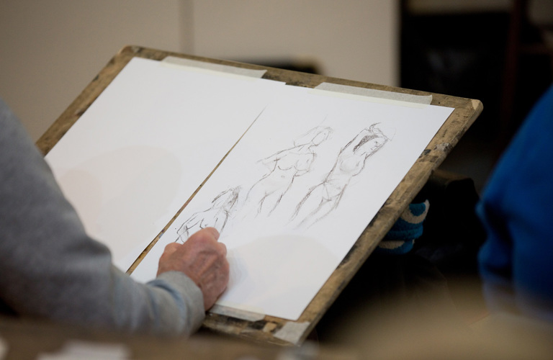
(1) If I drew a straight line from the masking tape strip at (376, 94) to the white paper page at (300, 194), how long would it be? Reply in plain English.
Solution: Somewhere around 22 cm.
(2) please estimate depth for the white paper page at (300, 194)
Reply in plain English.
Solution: The white paper page at (300, 194) sits about 137 cm away.
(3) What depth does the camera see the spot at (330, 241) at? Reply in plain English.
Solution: Maybe 130 cm.
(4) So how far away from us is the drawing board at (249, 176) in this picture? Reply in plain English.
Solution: I'd say 142 cm.
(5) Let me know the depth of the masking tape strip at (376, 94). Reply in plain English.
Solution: Estimated at 146 cm.
